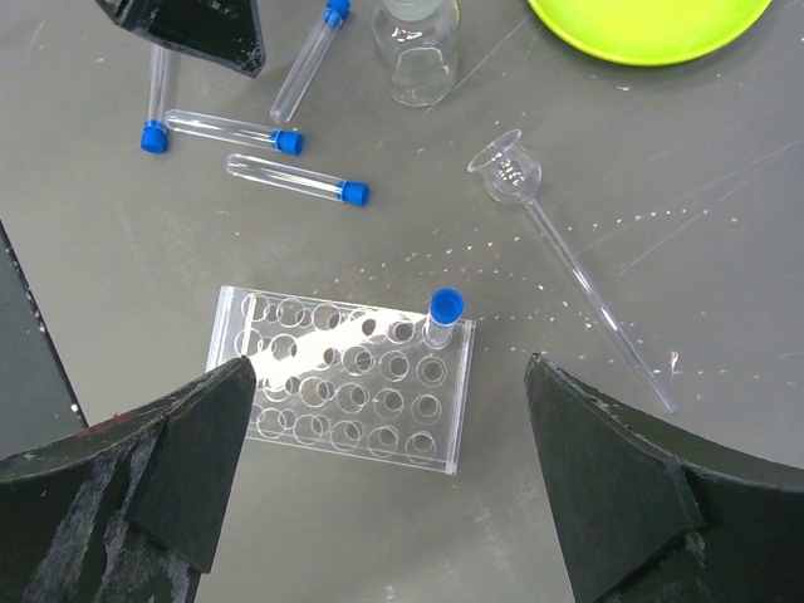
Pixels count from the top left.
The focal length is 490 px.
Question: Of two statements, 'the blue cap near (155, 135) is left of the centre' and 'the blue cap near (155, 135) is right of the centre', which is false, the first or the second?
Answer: The second.

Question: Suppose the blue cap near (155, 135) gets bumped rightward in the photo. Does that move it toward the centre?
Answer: Yes.

